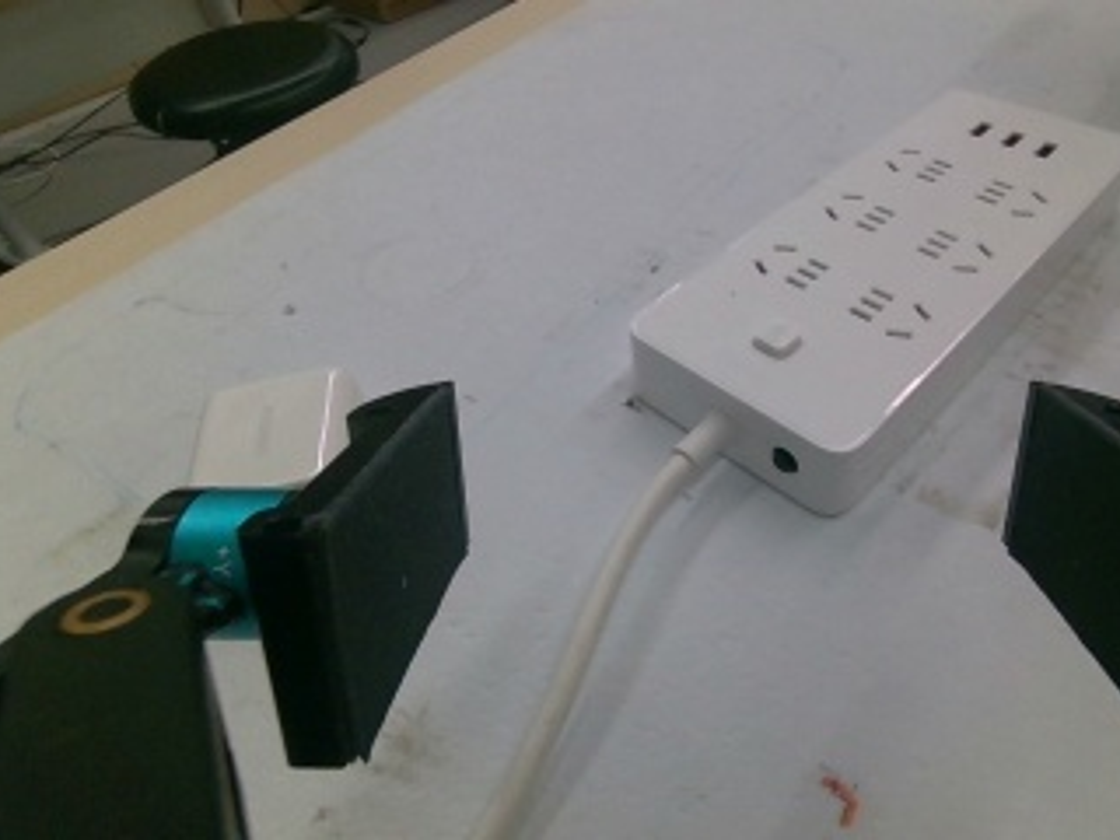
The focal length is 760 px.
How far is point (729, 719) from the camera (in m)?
0.187
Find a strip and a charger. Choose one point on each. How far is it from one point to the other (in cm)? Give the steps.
Strip: at (897, 264), depth ≈ 25.8 cm
Charger: at (281, 421), depth ≈ 22.6 cm
Difference across the image ≈ 20.0 cm
Depth difference = 25.8 - 22.6 = 3.2 cm
Distance = √(difference across the image² + depth difference²) = √(20.0² + 3.2²) = 20.3 cm
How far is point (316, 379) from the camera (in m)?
0.237
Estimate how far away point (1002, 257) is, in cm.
25.8
